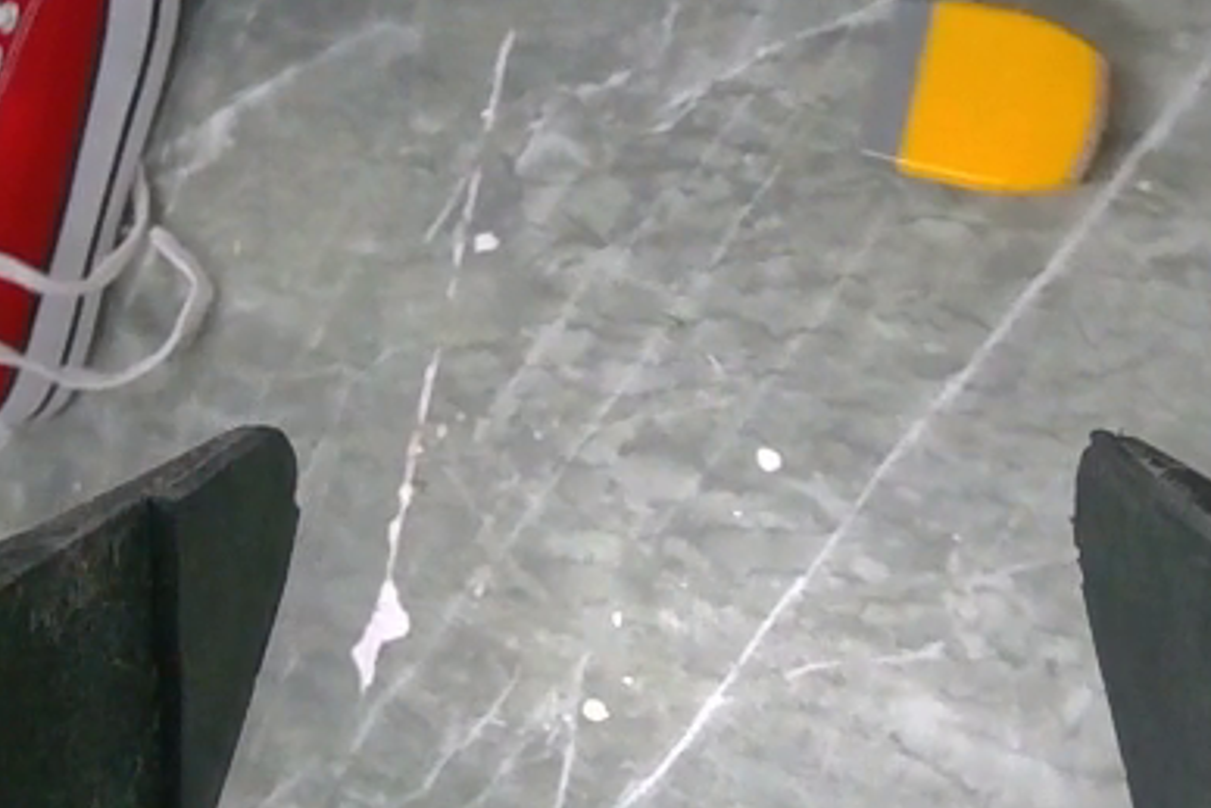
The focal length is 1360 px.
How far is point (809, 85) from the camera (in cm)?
36.1
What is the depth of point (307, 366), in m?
0.445
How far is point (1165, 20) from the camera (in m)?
0.319
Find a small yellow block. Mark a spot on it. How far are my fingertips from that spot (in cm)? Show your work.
Where the fingertips would meet: pixel (680, 467), depth ≈ 14.9 cm
Small yellow block: pixel (987, 82), depth ≈ 31.6 cm
Ahead = object depth − fingertip depth = 31.6 − 14.9 = 16.7 cm
Right of the fingertips ≈ 6.5 cm
Down from the fingertips ≈ -6.9 cm
Straight-line distance = √(ahead² + right² + down²) = √(16.7² + 6.5² + (-6.9)²) = 19.2 cm
